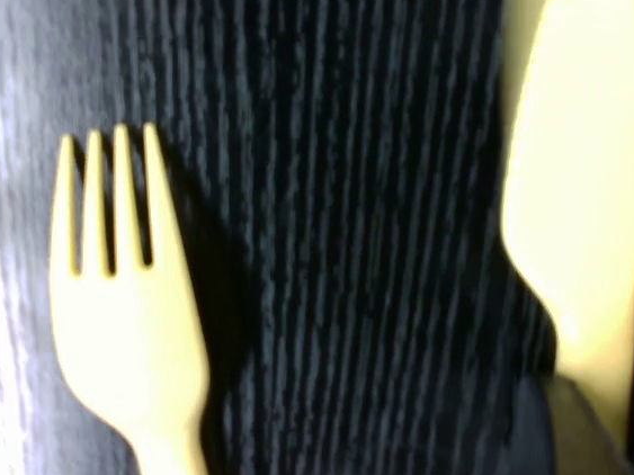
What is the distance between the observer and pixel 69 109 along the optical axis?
111mm

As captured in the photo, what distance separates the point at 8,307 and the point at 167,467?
39 mm

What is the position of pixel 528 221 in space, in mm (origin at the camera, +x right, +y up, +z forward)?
(33, 3, 107)

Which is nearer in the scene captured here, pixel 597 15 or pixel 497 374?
pixel 597 15

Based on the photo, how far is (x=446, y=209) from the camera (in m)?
0.111

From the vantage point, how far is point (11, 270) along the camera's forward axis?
4.70 inches

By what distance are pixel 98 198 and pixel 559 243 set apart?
7.4 centimetres

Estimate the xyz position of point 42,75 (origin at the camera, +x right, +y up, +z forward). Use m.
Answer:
(-0.043, 0.026, 0.110)

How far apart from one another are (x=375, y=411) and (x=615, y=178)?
0.057 meters

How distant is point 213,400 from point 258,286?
0.078ft

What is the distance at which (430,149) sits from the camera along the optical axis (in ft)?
0.356

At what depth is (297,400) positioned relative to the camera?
0.404 ft

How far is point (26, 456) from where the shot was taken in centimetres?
13.0

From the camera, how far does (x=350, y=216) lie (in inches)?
4.43

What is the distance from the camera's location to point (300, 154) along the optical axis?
110mm

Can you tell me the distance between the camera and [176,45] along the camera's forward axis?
10.7 cm

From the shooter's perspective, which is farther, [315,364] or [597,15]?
[315,364]

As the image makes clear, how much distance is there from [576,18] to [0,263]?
100 millimetres

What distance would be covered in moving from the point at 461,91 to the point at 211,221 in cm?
4.5

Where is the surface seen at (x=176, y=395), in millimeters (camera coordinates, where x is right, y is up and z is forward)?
(-23, -26, 114)
